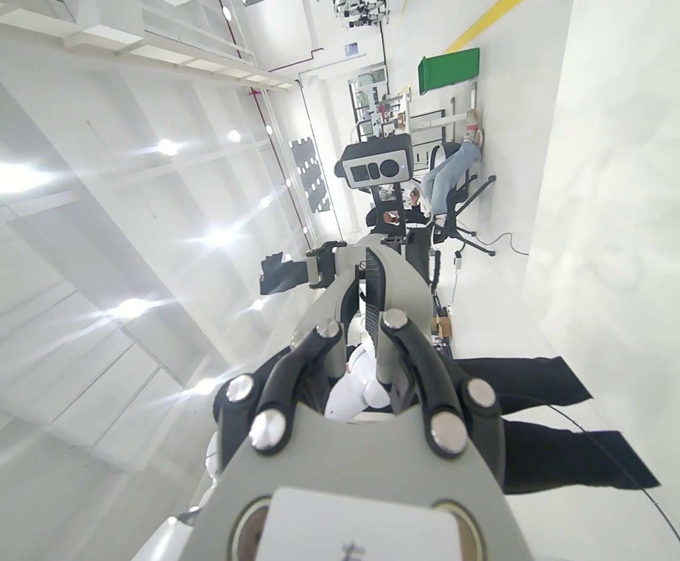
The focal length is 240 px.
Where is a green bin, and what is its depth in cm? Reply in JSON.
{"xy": [449, 69], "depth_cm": 194.8}
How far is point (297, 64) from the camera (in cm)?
567.3
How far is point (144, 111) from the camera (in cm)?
372.9
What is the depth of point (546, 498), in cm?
149.9
